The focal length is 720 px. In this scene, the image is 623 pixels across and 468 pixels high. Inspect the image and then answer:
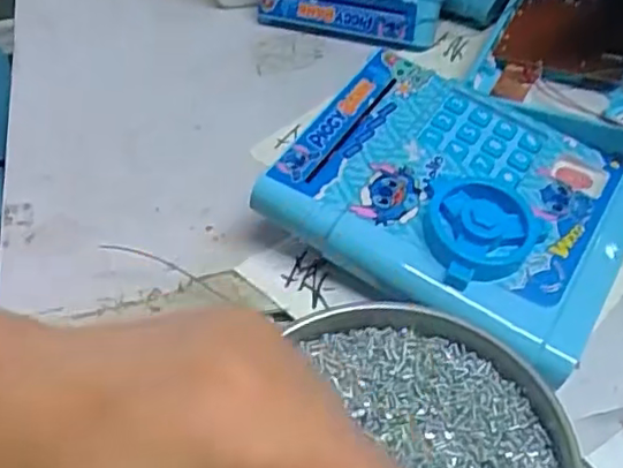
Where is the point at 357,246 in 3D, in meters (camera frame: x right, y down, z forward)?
(0.021, 0.005, 0.326)

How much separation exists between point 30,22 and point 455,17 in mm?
314

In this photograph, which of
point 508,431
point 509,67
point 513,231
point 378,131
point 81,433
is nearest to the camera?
point 81,433

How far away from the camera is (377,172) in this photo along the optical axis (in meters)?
0.345

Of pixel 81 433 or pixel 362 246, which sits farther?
pixel 362 246

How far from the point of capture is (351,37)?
19.66 inches

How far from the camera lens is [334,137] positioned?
1.173 feet

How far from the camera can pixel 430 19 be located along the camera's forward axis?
0.485 m

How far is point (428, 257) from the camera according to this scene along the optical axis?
318 millimetres

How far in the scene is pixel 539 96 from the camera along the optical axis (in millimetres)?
421

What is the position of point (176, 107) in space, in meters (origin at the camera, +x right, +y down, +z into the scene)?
(-0.097, -0.090, 0.512)

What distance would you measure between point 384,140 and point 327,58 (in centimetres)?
15.8

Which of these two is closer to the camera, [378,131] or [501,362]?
[501,362]

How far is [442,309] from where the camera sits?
314mm

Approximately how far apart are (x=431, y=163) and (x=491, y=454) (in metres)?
0.140

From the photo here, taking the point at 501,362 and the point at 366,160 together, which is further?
the point at 366,160

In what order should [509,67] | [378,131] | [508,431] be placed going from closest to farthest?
[508,431], [378,131], [509,67]

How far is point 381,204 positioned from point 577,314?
0.322 feet

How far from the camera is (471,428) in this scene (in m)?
0.290

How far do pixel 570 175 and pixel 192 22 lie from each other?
30.3 centimetres

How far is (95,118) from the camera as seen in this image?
1.737 feet

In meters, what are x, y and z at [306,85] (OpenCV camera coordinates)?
(-0.003, -0.103, 0.499)

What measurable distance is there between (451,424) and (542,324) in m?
0.060
